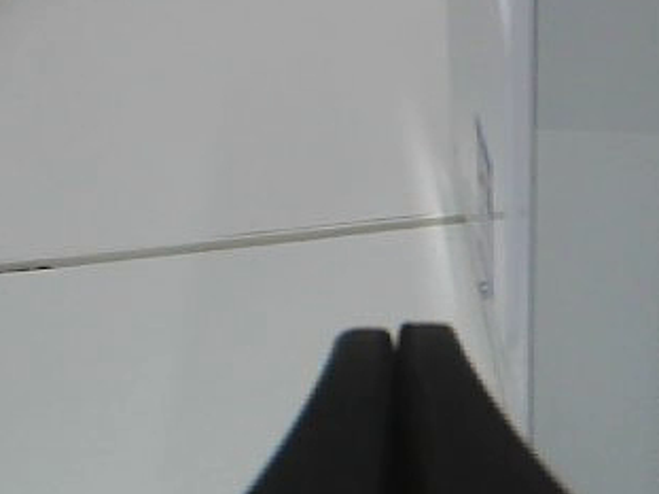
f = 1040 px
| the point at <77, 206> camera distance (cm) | 63 |
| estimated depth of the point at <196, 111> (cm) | 71 |
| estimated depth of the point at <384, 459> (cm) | 9 |
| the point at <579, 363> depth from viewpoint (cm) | 31 |
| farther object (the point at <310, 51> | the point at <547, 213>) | point at <310, 51> |
